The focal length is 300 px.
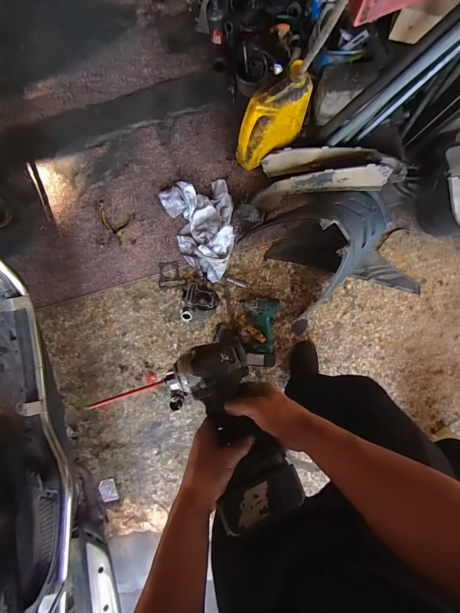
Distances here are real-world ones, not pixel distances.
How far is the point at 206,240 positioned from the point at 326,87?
571 millimetres

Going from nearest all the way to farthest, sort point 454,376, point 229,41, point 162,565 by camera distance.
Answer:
point 162,565 < point 229,41 < point 454,376

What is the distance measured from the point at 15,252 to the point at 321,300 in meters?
1.10

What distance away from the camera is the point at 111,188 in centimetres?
109.3

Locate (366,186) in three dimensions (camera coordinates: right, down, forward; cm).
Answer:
(45.3, -39.7, 101.0)

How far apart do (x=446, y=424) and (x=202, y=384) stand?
1067 millimetres

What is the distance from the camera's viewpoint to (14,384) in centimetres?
84.9

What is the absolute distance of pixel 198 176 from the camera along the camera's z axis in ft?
3.55

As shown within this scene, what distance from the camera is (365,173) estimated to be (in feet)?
3.11

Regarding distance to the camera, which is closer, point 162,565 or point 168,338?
point 162,565

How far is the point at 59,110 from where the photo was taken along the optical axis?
3.465 ft

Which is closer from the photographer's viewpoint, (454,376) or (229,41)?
(229,41)

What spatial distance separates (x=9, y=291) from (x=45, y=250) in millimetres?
361

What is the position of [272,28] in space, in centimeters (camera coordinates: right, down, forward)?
(13.7, -89.3, 97.9)

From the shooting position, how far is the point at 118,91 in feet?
3.48

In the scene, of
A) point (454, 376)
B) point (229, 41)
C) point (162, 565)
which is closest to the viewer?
point (162, 565)

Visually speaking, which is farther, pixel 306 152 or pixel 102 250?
pixel 102 250

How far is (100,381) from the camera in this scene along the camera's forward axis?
3.774 feet

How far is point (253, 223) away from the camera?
1.07m

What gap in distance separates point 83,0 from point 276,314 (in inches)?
50.42

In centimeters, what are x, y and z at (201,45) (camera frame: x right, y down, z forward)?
(-9.7, -88.0, 102.6)

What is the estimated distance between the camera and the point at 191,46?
1.04 metres

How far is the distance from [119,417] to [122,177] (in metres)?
0.89
